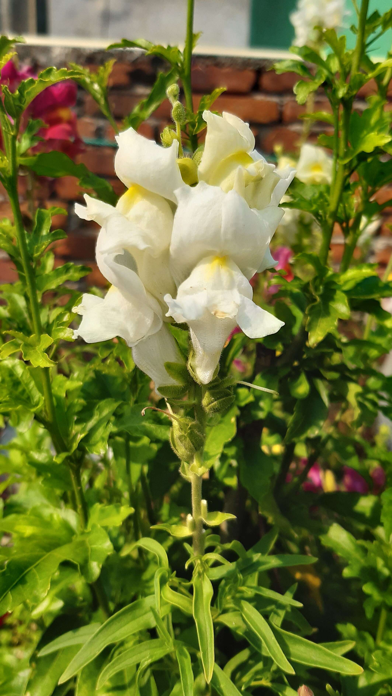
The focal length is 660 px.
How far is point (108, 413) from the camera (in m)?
0.221
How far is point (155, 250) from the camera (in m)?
0.168
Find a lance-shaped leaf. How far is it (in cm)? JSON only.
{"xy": [204, 619], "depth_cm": 19.5}
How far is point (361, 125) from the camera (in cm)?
22.3
